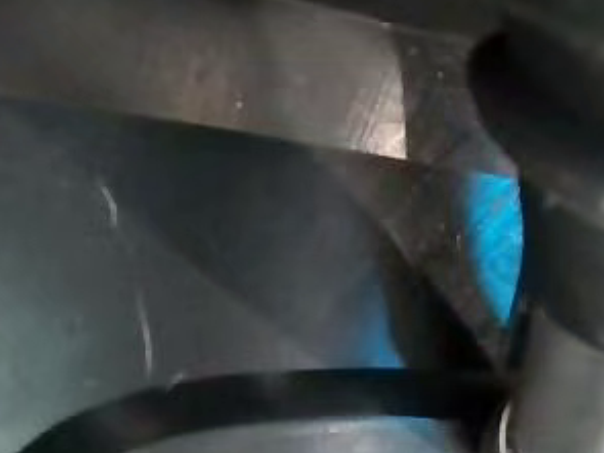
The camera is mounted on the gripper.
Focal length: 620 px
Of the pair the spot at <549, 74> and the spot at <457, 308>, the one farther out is the spot at <457, 308>.
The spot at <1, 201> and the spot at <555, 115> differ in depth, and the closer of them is the spot at <555, 115>.
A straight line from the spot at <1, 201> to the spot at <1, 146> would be 1 centimeter long.
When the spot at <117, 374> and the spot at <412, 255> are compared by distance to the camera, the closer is the spot at <412, 255>.
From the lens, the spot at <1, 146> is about 13 centimeters away.
